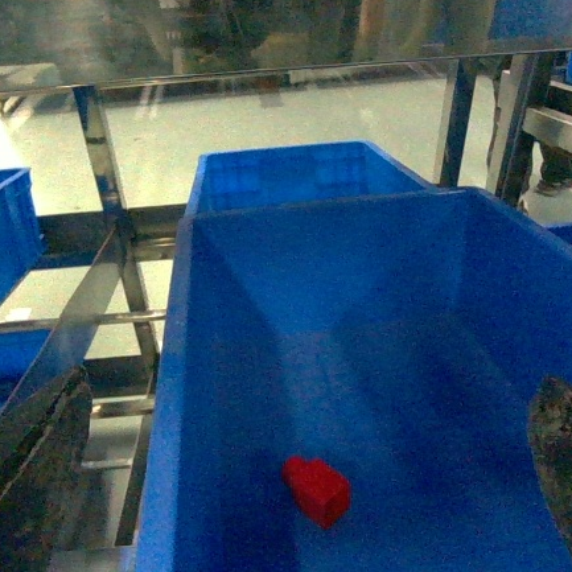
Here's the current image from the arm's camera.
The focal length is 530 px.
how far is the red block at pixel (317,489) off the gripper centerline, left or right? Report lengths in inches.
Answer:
1.4 right
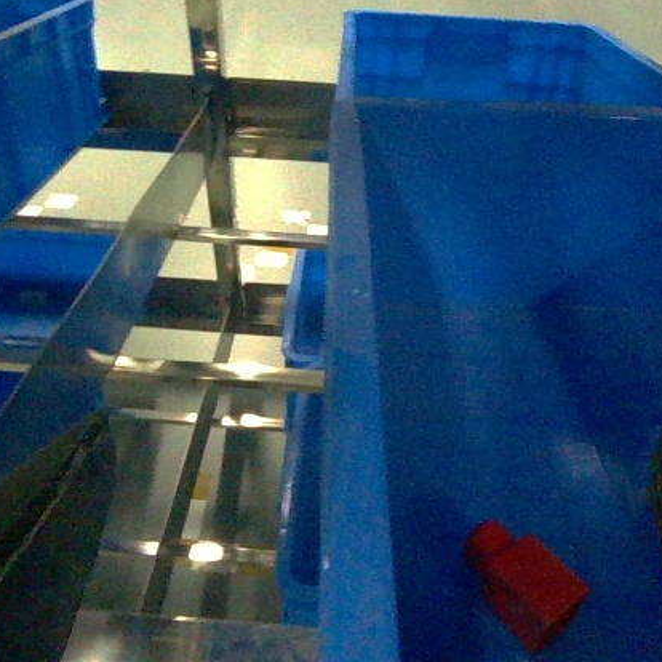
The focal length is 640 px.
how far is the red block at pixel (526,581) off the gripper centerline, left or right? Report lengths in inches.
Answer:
3.5 right
